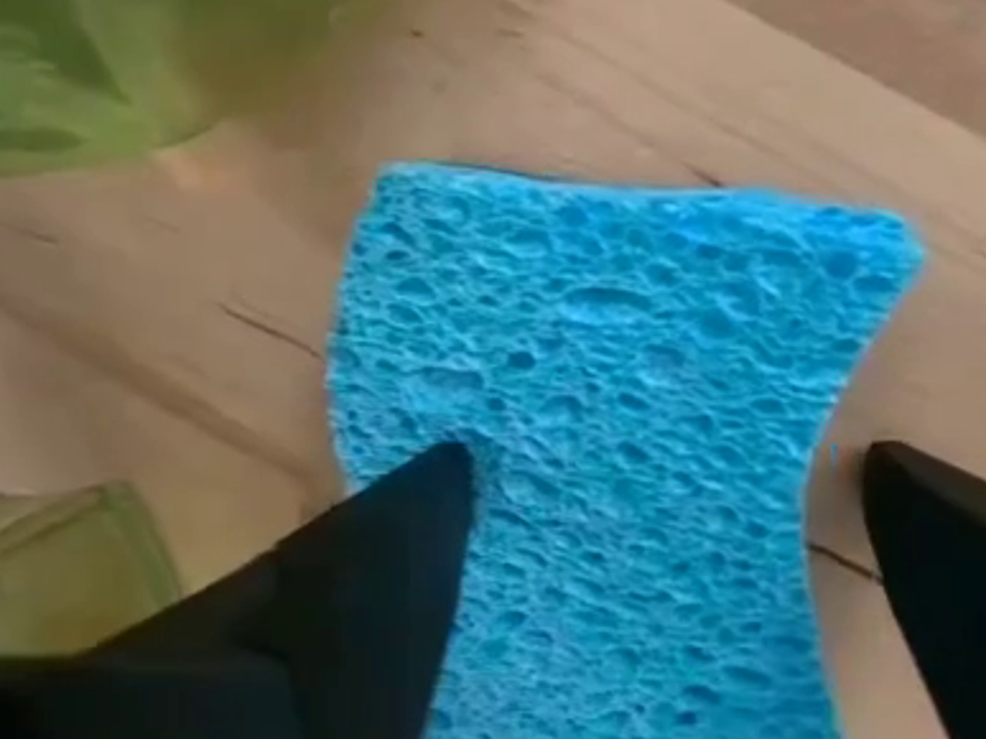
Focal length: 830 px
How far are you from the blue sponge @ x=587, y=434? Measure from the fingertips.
13 mm.
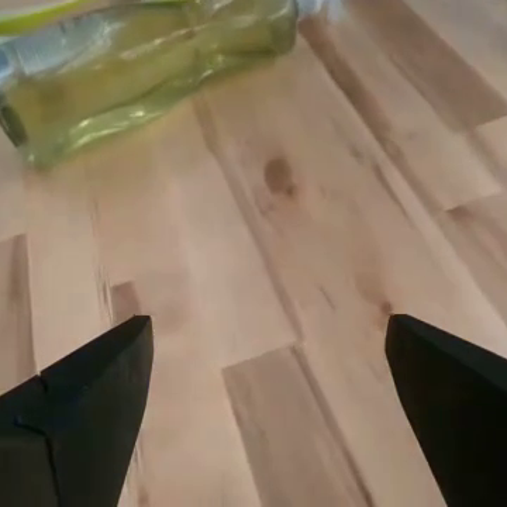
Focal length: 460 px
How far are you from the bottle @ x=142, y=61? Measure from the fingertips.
240 mm.
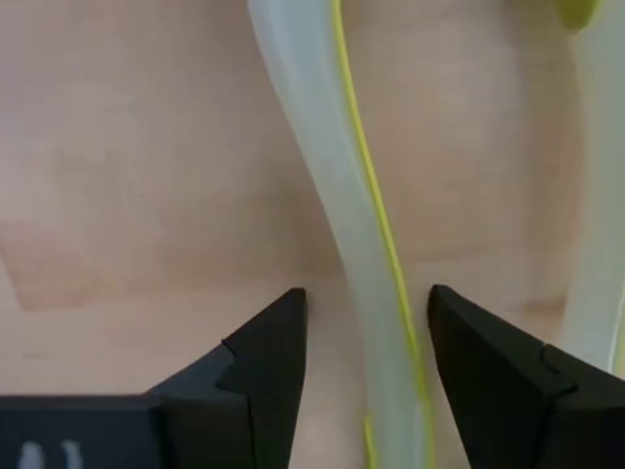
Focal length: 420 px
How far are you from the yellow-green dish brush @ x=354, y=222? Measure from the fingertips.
25 mm.
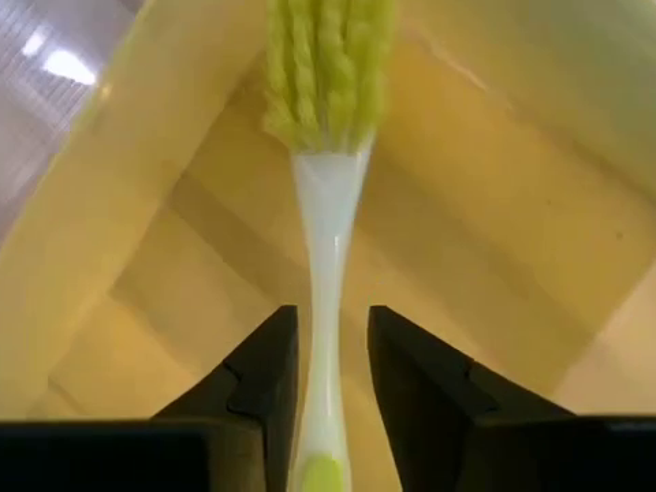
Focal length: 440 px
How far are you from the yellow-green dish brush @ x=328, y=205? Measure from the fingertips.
43 mm.
